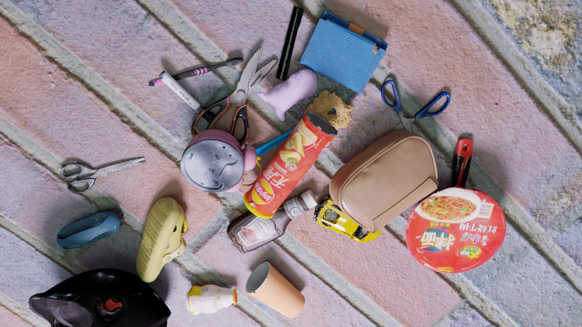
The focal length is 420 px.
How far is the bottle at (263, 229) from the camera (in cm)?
87.1
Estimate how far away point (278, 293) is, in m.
0.880
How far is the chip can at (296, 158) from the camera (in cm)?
78.1
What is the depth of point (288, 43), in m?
0.749
